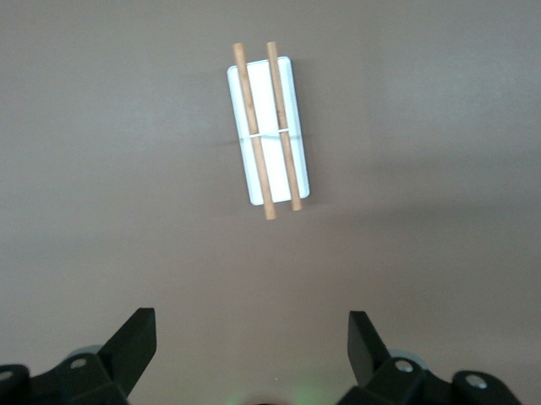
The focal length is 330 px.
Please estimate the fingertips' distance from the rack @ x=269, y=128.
About 444 millimeters

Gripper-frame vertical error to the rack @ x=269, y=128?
160 millimeters up

